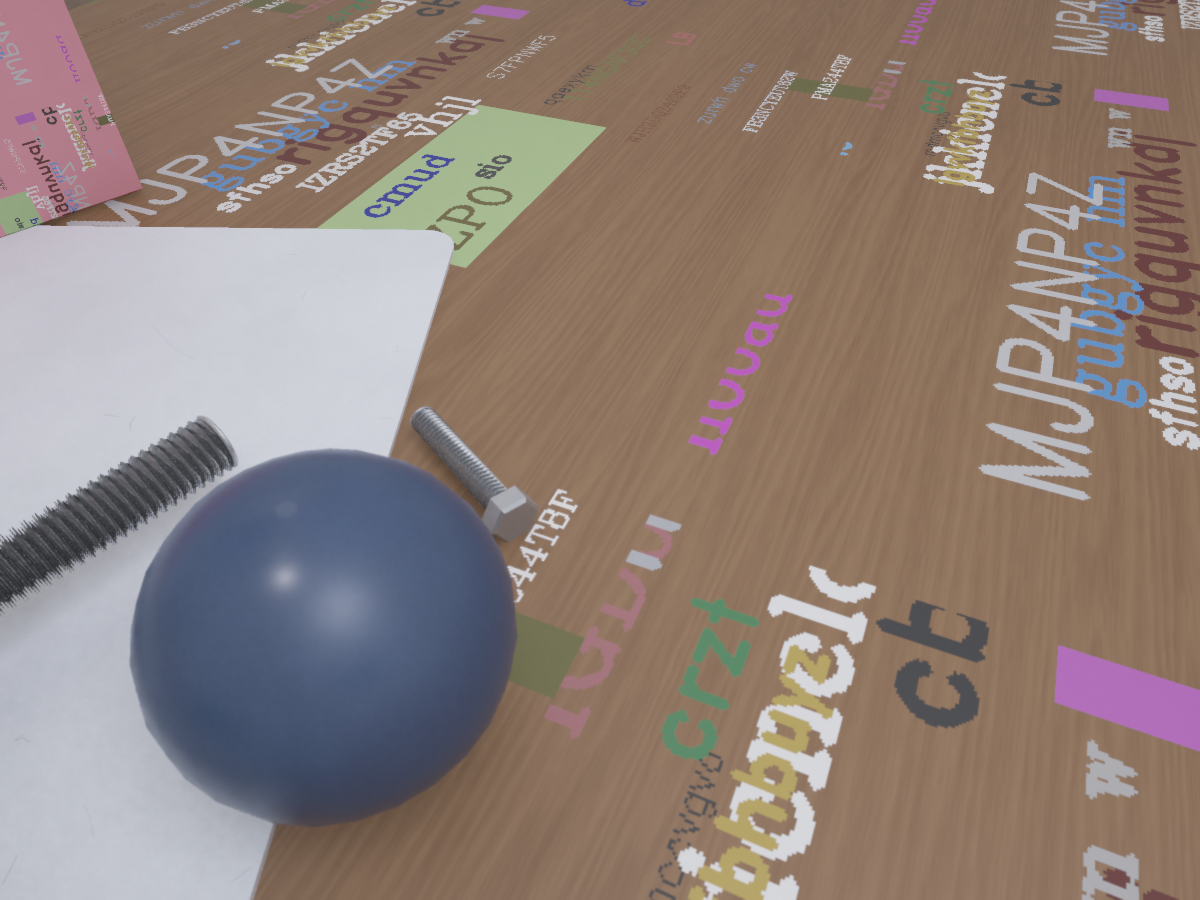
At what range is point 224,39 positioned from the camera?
1.576 ft

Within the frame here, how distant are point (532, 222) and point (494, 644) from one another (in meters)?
0.223

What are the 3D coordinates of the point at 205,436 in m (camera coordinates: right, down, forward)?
(-0.097, -0.003, 0.207)

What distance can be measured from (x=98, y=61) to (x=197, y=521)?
1.451 feet

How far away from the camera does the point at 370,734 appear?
5.03 inches

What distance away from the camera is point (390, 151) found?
0.376m

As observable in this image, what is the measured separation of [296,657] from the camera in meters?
0.123

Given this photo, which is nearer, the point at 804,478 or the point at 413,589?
the point at 413,589

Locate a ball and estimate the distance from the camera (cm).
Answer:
[323,637], 12.5 cm

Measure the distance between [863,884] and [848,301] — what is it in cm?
19.1

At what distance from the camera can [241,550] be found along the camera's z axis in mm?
129

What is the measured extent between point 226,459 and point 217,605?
0.305ft

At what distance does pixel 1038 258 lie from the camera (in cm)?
30.8

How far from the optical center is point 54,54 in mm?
305

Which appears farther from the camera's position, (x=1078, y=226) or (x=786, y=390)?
(x=1078, y=226)

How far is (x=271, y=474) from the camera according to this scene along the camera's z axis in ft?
0.463

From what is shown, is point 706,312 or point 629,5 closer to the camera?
point 706,312

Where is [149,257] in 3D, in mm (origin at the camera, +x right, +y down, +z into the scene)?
(-166, -71, 312)
